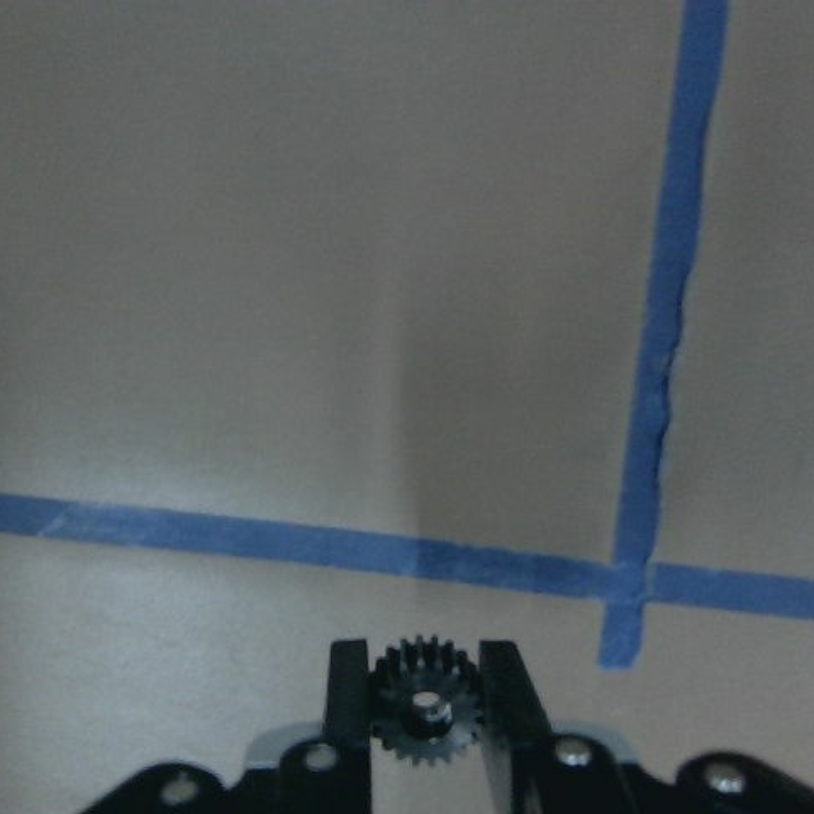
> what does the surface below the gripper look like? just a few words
plain greyish-beige with blue tape
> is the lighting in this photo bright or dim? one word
dim
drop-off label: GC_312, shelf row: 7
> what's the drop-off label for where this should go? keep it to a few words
GC_312
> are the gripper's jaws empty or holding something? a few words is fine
holding something
